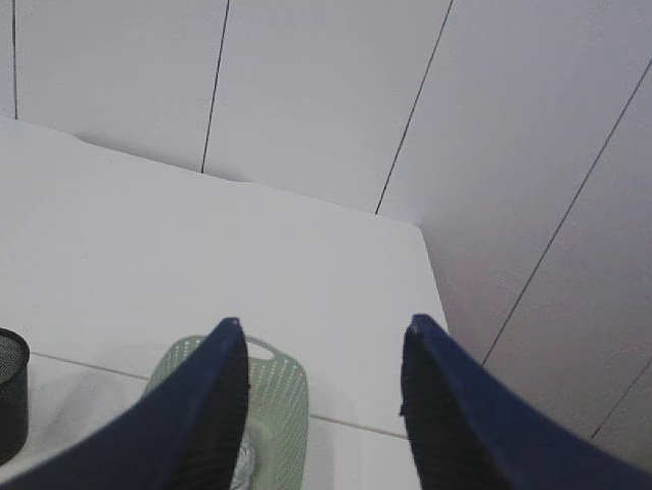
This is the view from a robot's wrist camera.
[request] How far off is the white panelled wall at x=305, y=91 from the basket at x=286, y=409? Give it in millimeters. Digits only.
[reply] 636
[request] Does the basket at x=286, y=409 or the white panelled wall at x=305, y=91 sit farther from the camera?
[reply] white panelled wall
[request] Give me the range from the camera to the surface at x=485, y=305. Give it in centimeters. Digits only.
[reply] 120
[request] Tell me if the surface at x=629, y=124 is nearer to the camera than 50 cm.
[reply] No
